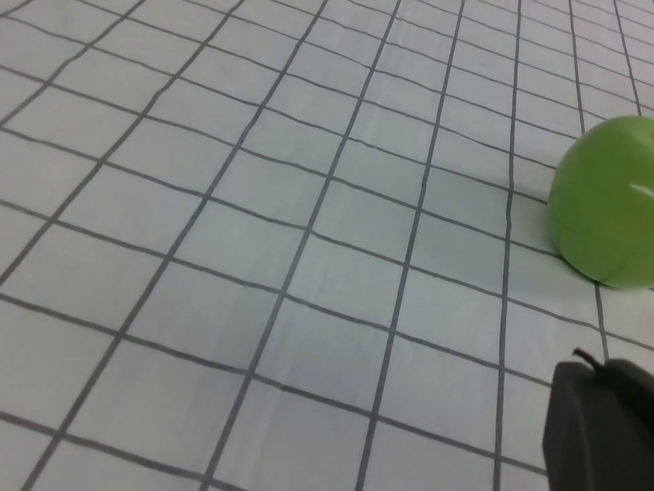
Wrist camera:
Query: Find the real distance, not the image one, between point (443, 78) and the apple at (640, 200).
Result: around 17.5 cm
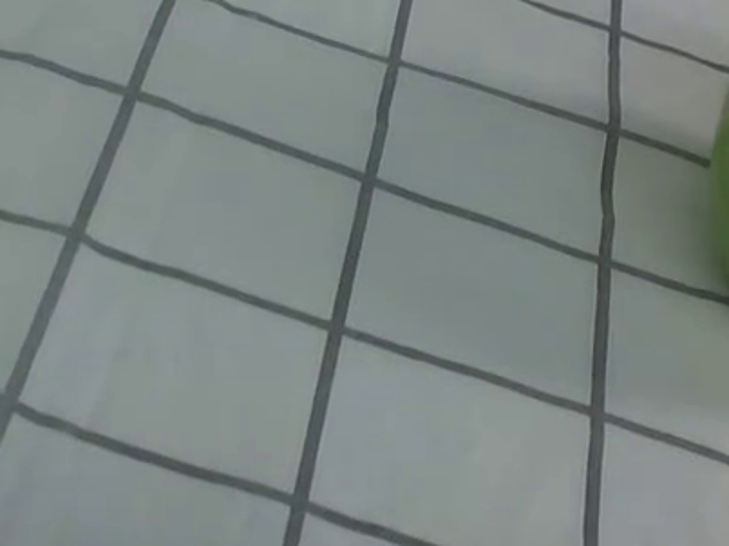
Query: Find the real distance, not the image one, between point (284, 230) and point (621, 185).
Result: around 7.7 cm
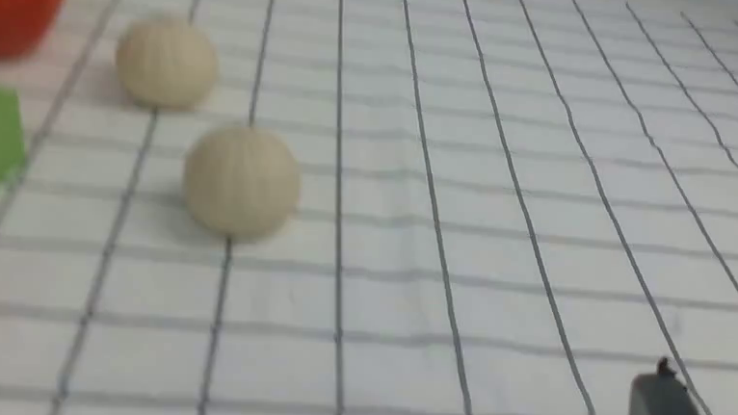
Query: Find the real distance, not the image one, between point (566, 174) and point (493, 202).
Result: around 5.7 cm
